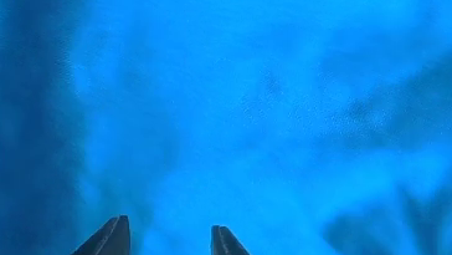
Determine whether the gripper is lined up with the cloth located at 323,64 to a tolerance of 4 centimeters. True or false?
False
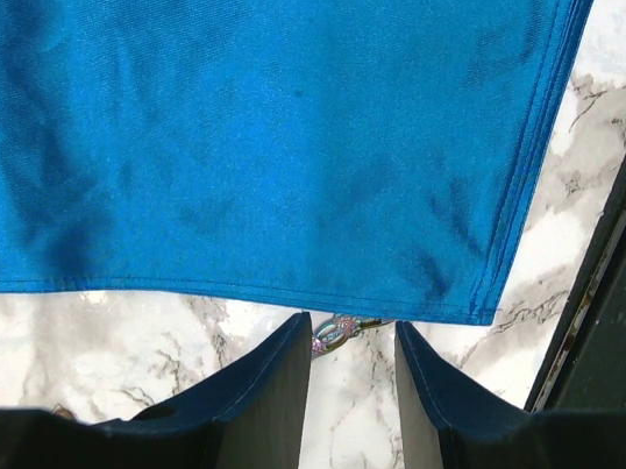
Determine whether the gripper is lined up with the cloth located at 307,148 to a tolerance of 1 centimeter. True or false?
False
